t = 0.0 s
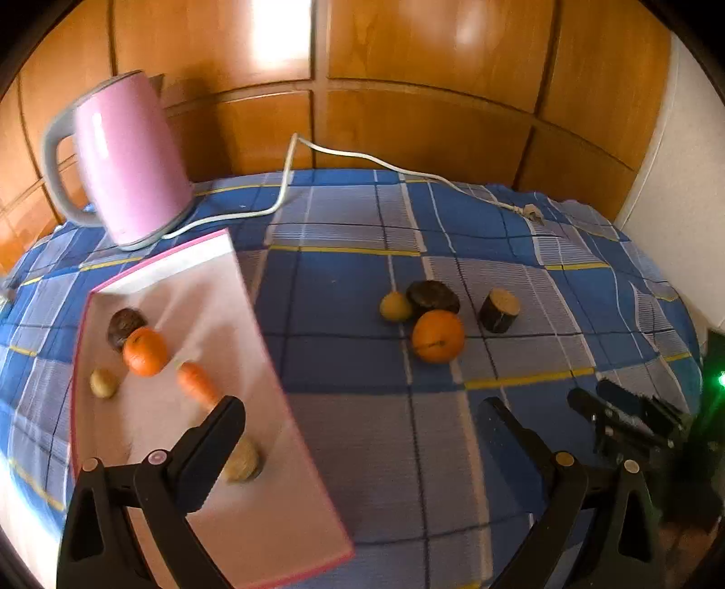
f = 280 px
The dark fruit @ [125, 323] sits 7.1 in from the camera.
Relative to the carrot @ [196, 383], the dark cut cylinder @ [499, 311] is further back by 2.2 in.
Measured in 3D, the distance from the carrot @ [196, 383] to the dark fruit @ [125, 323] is 4.1 in.
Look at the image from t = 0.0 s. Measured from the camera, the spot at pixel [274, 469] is 5.8 in away.
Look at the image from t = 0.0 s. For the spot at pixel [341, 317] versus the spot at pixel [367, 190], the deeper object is the spot at pixel [367, 190].
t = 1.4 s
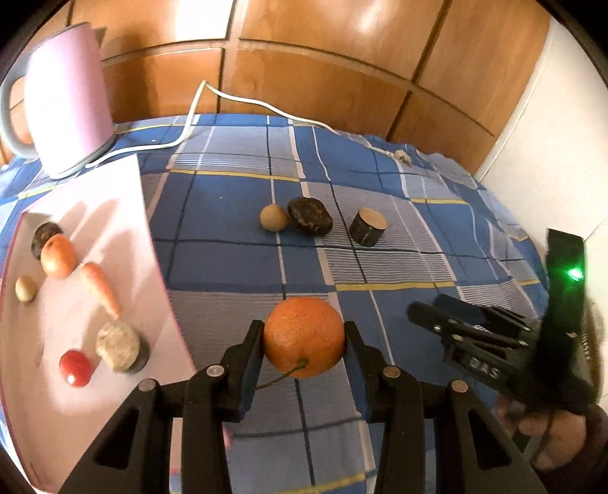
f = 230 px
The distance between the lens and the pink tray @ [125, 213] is 7.0 in.
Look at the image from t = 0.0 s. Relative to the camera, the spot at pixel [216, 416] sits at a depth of 3.3 in.
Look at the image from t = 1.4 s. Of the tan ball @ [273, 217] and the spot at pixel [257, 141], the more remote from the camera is the spot at pixel [257, 141].
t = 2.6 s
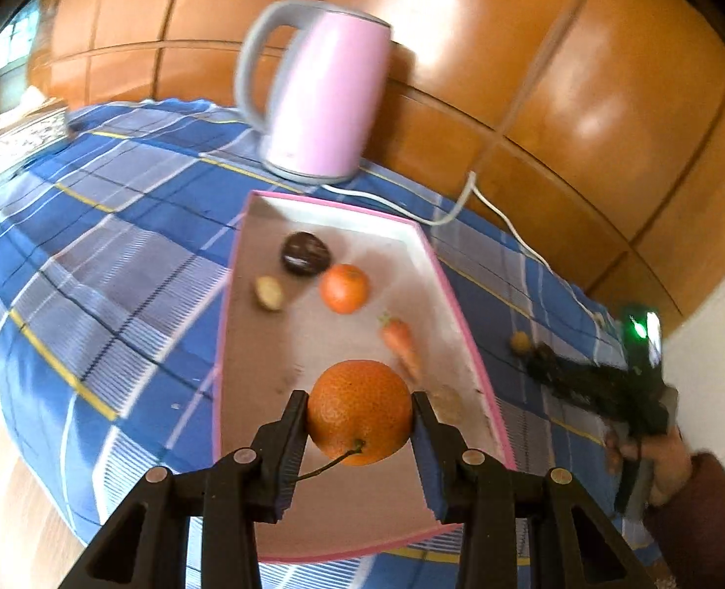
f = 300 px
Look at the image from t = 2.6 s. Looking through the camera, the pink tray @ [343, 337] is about 8.9 in away.
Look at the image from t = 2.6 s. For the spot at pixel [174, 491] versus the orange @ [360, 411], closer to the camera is the spot at pixel [174, 491].
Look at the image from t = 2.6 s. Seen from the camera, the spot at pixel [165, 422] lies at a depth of 5.3 in.
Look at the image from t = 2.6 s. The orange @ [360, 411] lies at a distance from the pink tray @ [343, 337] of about 5.4 in.
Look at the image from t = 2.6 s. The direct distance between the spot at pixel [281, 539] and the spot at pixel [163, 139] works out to 20.8 in.
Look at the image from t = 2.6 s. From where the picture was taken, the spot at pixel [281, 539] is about 4.6 in away.
